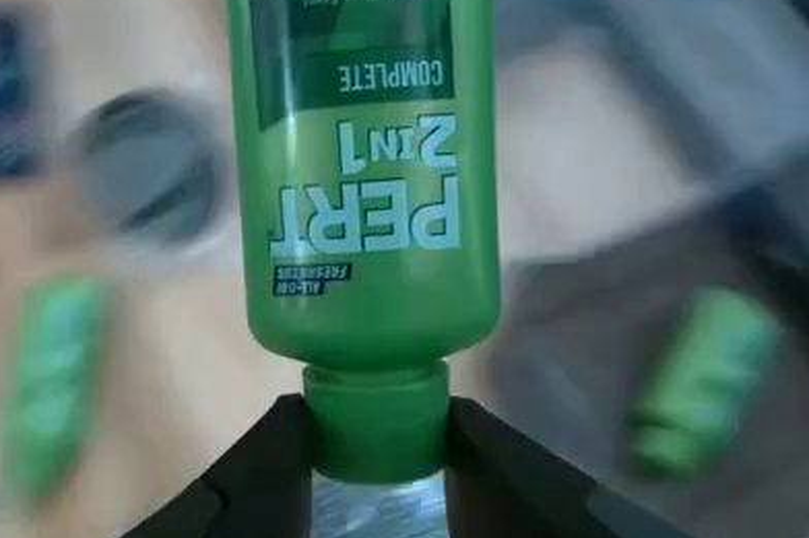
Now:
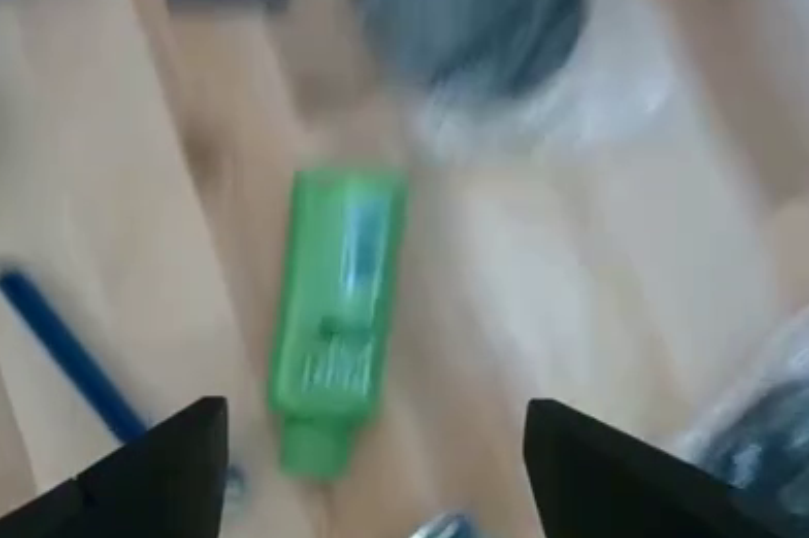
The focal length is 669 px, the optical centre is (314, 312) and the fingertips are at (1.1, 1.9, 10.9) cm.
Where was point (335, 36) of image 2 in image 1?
[68, 205]
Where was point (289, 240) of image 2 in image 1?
[16, 330]
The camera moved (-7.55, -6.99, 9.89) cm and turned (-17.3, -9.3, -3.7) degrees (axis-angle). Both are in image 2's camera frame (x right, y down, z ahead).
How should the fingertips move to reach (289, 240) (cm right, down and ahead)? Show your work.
In image 1: (16, 330)
Lens distortion: small
With the camera's turn undone = (16, 330) rotated by (17.3, 9.3, 3.7) degrees = (136, 112)
Disparity in x = 136 - 289 = -153 px
Pixels from centre = 136 - 314 = -178 px
Depth = (focal length * move right - pixels from centre * move ahead) / disparity = (669 * (-7.55) - (-178) * 9.89) / (-153) = (-5050.95 - (-1760.42)) / (-153) = -3290.53 / (-153) = 21.5 cm
Right of the camera = (x - centre x) * depth / focal length = (289 - 314) * 21.5 / 669 = -0.8 cm
Down from the camera = (y - centre y) * depth / focal length = (240 - 312) * 21.5 / 669 = -2.3 cm
Offset = (right, down, depth) - fingertips = (-0.8, -2.3, 21.5) - (1.1, 1.9, 10.9) = (-1.9, -4.2, 10.6) cm
Between the fingers? no
